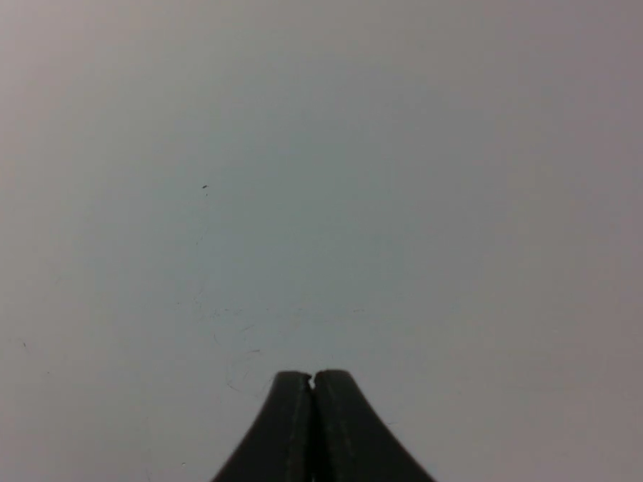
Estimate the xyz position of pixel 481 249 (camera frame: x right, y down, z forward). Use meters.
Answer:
(0.130, 0.007, 0.535)

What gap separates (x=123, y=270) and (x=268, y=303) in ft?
0.459

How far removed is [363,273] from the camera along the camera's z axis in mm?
553

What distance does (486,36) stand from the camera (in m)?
0.514

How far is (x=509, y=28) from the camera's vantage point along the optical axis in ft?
1.674

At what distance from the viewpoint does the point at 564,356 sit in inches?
21.21

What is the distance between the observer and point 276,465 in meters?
0.082

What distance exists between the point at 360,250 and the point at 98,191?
0.800 ft

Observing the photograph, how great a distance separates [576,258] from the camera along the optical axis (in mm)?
525

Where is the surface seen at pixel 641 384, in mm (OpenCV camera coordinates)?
(257, 115, 533)

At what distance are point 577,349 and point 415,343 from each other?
129mm

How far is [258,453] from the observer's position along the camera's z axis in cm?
8.6

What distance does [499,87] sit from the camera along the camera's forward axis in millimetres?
516

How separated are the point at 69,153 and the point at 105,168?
3.7 centimetres

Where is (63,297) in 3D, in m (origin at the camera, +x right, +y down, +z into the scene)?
(-0.243, 0.053, 0.602)

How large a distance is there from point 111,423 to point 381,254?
30.8 cm

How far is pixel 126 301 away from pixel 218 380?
112mm

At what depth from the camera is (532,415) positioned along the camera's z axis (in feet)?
1.809
